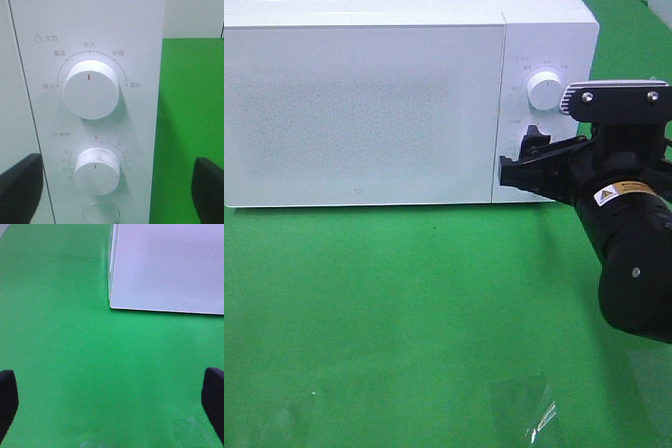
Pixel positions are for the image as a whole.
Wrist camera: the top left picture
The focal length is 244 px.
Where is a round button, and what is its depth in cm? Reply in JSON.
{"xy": [101, 214], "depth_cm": 23.8}
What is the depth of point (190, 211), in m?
0.281
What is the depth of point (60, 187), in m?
0.218
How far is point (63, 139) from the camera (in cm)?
19.1
